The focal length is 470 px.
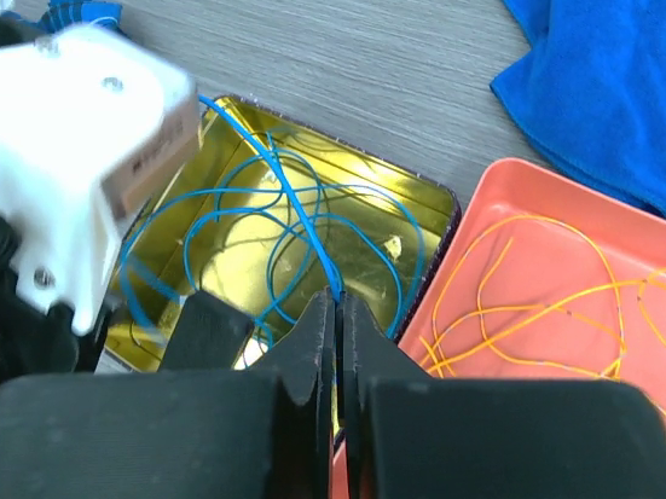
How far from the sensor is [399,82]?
0.330 m

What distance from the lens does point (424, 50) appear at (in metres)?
0.332

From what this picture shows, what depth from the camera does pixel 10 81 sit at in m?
0.106

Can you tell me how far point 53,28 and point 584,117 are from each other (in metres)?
0.386

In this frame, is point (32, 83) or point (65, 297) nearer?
point (32, 83)

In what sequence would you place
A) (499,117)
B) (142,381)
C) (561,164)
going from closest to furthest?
(142,381), (561,164), (499,117)

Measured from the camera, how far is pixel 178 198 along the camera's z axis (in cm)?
30.9

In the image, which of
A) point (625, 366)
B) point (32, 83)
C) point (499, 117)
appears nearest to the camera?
point (32, 83)

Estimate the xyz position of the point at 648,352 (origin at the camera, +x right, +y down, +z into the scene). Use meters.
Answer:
(0.174, 0.057, 0.252)

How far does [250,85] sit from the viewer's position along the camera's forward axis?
358mm

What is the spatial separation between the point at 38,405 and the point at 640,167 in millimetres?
302

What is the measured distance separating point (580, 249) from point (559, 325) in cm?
4.7

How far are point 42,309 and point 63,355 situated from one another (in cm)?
1.4

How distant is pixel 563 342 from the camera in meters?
0.263

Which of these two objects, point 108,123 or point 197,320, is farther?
point 197,320

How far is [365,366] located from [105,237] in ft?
0.257

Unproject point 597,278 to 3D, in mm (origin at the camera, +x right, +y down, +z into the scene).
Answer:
(153, 17, 267)

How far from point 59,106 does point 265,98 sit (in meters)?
0.258

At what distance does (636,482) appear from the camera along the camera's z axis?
0.095 feet

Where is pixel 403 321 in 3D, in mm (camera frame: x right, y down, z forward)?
(35, 36, 234)

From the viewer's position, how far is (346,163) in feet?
0.968

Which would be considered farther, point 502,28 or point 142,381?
point 502,28

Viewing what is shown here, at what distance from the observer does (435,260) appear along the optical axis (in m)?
0.240
